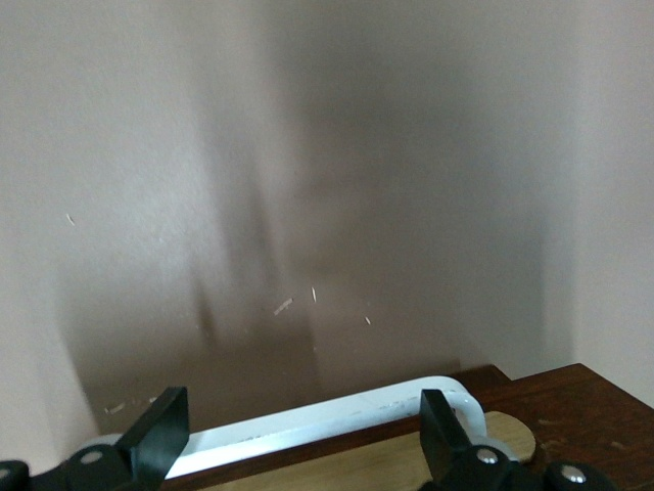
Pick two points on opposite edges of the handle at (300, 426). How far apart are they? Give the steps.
Real size ≈ 11.7 cm
Edges: (188, 442), (478, 403)
Apparent size = sqrt((478 - 188)^2 + (442 - 403)^2) = 293 px
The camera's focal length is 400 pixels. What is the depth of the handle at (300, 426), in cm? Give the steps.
Distance from the camera = focal length * real size / apparent size = 400 * 11.7 / 293 = 16.0 cm
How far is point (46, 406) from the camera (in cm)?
27.7
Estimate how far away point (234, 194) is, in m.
0.266
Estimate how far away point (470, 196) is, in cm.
29.4
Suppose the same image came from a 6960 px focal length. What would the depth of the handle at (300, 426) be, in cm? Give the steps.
Distance from the camera = focal length * real size / apparent size = 6960 * 11.7 / 293 = 277.9 cm
